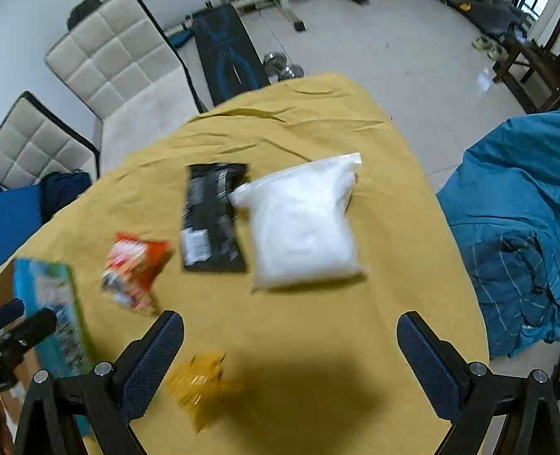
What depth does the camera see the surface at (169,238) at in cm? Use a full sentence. The scene depth at the surface at (169,238) is 29.0 cm.
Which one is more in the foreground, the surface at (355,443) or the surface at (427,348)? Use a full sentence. Of the two, the surface at (355,443) and the surface at (427,348), the one nearest the camera is the surface at (427,348).
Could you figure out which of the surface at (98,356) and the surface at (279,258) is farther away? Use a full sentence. Ranking the surface at (98,356) and the surface at (279,258) by depth, the farther comes out as the surface at (98,356).
